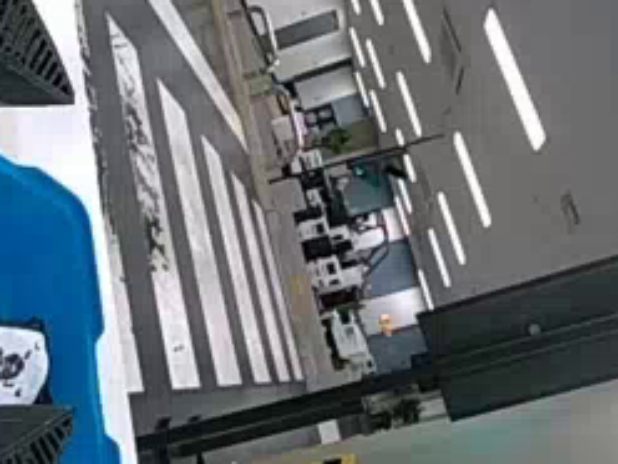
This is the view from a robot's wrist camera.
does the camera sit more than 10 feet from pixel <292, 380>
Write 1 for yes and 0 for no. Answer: 1
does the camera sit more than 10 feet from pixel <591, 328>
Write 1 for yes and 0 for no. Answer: 0
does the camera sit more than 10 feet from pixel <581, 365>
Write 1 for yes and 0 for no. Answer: 0
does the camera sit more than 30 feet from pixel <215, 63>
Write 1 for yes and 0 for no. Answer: 0
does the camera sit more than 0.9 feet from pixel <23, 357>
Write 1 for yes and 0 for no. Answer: 1
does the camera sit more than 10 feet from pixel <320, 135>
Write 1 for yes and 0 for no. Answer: 1
